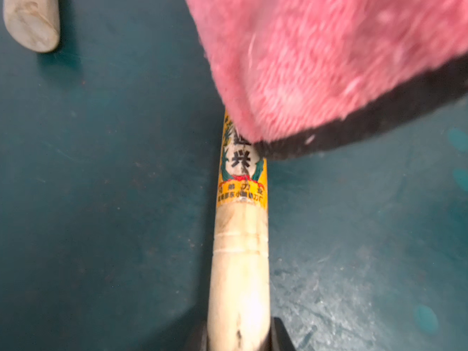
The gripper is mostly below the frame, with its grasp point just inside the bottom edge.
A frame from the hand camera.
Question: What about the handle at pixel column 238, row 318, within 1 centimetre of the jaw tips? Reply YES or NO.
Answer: NO

